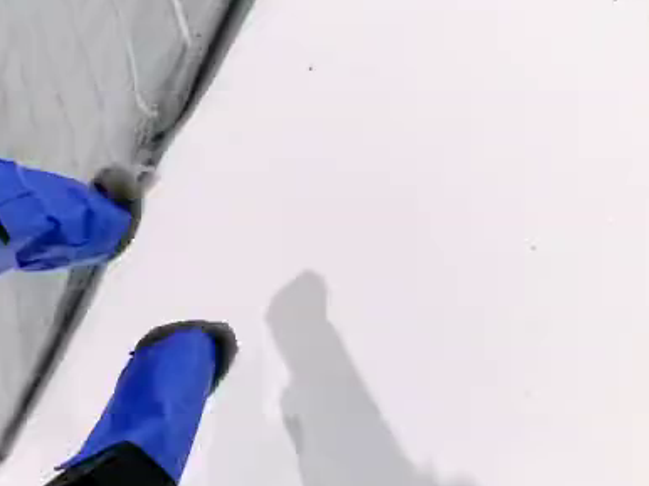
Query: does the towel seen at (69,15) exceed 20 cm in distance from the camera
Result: yes
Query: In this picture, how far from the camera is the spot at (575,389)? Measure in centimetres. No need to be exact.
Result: roughly 10 cm
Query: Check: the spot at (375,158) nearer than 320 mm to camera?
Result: yes
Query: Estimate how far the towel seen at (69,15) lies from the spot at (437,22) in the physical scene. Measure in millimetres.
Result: roughly 168 mm
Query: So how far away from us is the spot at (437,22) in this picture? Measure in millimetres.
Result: roughly 125 mm
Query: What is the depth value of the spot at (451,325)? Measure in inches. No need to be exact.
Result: roughly 4 in
